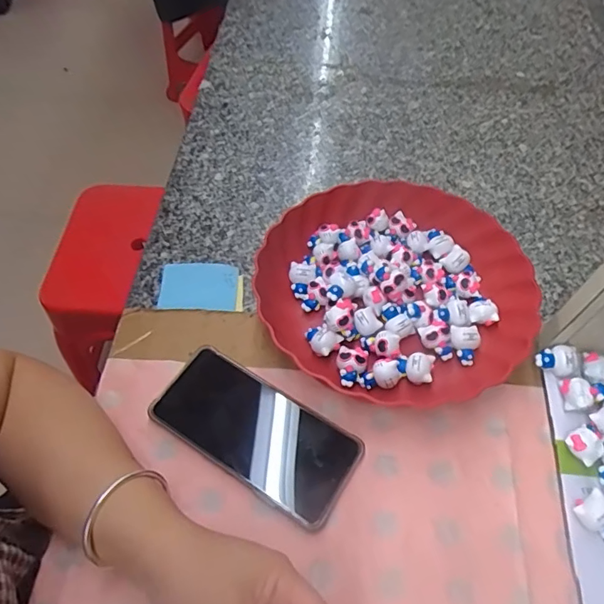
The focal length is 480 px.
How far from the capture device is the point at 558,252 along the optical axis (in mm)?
508

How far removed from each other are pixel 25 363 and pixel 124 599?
183 millimetres

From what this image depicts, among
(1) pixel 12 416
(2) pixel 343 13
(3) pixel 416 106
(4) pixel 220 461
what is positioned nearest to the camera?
(1) pixel 12 416

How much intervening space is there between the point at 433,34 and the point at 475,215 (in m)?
0.386

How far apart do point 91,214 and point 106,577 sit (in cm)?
67.1

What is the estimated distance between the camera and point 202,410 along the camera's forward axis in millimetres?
396

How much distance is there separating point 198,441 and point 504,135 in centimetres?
51.0

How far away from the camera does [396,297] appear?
0.441m

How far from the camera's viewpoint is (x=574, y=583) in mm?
336

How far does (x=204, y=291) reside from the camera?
46.5cm

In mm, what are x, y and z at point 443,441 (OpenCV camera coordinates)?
(116, 115, 400)

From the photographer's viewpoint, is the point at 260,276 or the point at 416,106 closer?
the point at 260,276

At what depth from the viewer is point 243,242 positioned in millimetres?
508

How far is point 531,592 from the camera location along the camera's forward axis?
1.101 feet

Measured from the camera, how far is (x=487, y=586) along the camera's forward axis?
13.39 inches

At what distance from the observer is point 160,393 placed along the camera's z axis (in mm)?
403

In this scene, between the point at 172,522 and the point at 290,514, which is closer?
the point at 172,522

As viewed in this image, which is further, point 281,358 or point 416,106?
point 416,106

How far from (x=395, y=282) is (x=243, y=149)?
0.885 feet

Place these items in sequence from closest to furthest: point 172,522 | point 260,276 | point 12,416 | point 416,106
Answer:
point 172,522, point 12,416, point 260,276, point 416,106

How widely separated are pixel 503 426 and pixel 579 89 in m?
0.501

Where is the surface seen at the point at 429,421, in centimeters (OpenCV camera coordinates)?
(10.7, 10.1, 40.8)

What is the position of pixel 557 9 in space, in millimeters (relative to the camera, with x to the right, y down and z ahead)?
(395, -451, 749)
